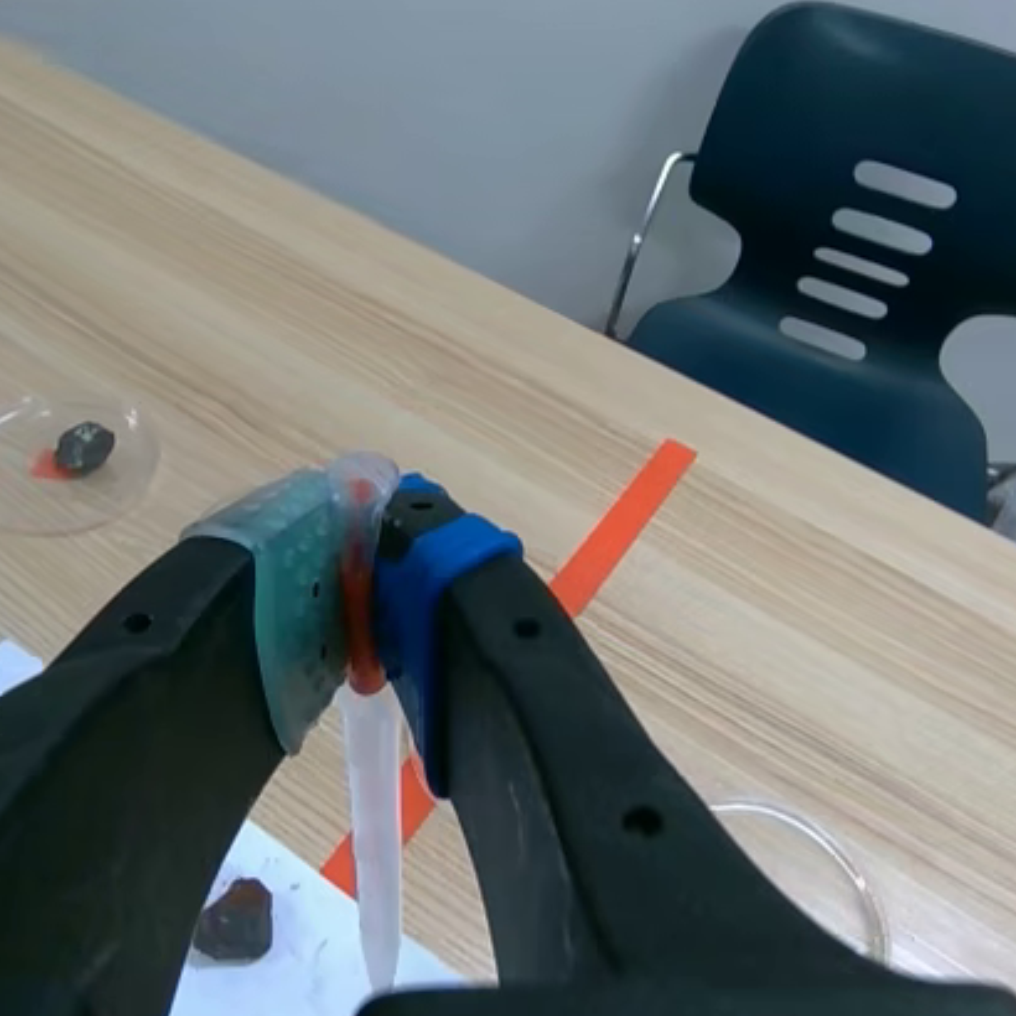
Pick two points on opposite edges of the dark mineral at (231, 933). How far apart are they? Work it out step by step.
Real size ≈ 2.5 cm
Edges: (231, 883), (231, 962)
Size in pixels = 962 - 883 = 79 px
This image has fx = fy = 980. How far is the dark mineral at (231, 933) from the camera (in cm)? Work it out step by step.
Distance = focal length × real size / size in pixels = 980 × 2.5 / 79 = 31.0 cm
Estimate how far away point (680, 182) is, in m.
1.18
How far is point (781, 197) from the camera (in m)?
1.06
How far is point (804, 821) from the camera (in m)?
0.41
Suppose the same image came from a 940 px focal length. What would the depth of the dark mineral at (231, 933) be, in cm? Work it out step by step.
Distance = focal length × real size / size in pixels = 940 × 2.5 / 79 = 29.7 cm
